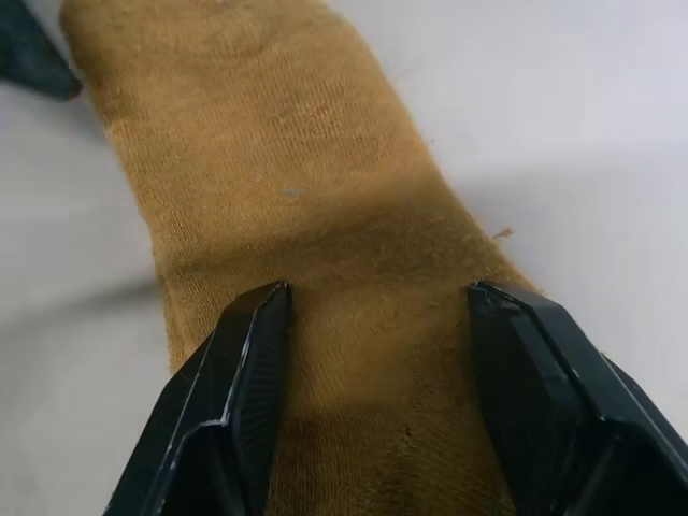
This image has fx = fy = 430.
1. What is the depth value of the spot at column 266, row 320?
~3.1 in.
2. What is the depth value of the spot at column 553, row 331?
~2.7 in.
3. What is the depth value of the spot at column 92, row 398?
~3.6 in.
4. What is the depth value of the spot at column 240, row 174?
~4.3 in.
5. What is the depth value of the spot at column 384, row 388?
~3.4 in.
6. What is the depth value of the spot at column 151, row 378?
~3.7 in.
